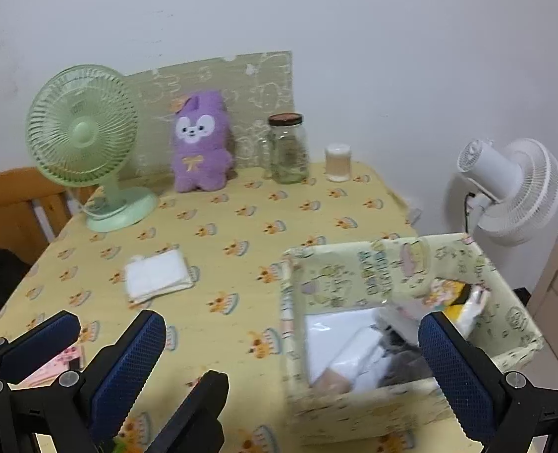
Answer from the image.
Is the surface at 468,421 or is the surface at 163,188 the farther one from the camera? surface at 163,188
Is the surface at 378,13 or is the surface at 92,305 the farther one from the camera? surface at 378,13
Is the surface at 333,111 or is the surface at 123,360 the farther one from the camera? surface at 333,111
